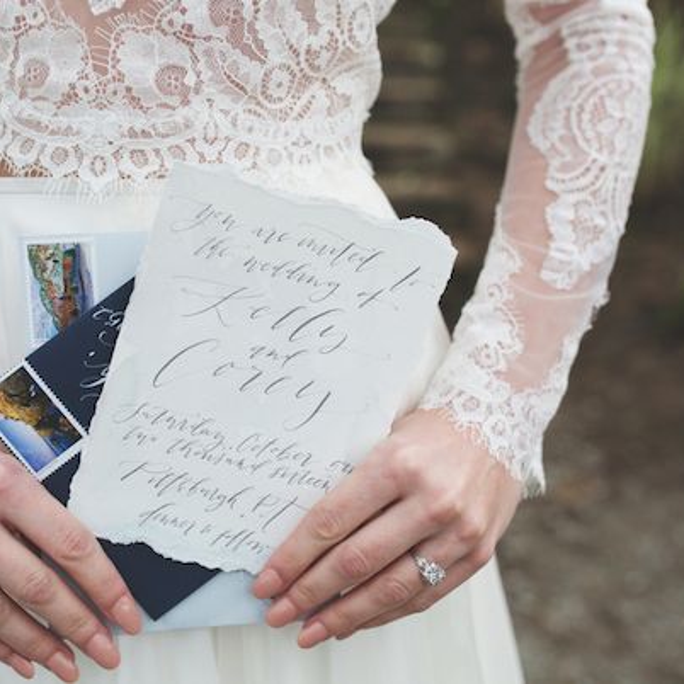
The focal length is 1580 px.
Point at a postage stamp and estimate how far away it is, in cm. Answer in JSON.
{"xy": [29, 421], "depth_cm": 74.5}
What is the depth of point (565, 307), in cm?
82.7
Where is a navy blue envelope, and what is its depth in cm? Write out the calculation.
Position in the image: (80, 399)
Endpoints: (74, 324), (159, 616)
Size in the image = √((159 − 74)² + (616 − 324)²) = 304 px
True size ≈ 14.4 cm
Distance = focal length × true size / size in the image = 1580 × 14.4 / 304 = 74.8 cm
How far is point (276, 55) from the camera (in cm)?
78.4
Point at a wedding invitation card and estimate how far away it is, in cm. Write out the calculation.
Position in the image: (252, 368)
Endpoints: (130, 541), (358, 211)
Size in the image = √((358 − 130)² + (541 − 211)²) = 401 px
True size ≈ 18.9 cm
Distance = focal length × true size / size in the image = 1580 × 18.9 / 401 = 74.5 cm
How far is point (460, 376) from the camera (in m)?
0.80
